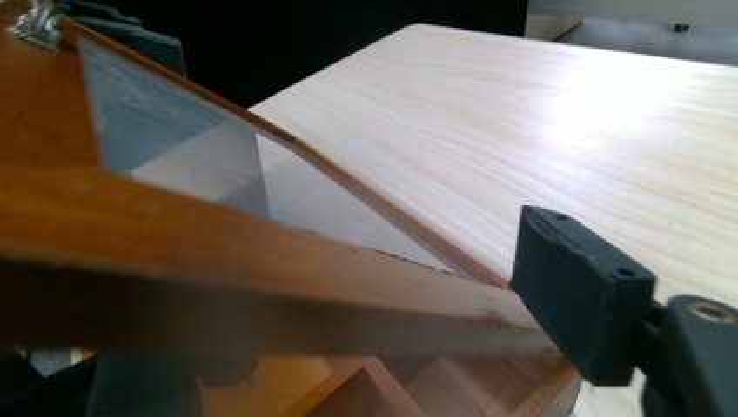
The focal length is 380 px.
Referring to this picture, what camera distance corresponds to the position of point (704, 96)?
33.1cm

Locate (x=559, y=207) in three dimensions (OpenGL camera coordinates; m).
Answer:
(0.142, 0.000, -0.280)

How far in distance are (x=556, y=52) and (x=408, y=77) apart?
0.601ft

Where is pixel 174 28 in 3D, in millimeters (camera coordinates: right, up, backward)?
(-395, 367, -767)

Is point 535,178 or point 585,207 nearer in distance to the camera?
point 585,207

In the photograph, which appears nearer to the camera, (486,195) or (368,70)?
(486,195)

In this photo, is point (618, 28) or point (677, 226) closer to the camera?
point (677, 226)

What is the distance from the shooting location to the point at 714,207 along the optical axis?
0.247 meters

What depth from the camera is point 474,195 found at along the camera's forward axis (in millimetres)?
313

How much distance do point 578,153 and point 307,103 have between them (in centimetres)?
35.6

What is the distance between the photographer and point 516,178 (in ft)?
1.033

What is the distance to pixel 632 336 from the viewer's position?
0.211 ft

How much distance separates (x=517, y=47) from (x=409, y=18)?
58.1 cm

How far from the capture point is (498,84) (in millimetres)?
436

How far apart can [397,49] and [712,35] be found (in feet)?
5.151

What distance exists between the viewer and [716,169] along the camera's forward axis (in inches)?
10.61

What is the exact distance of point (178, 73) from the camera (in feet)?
0.852
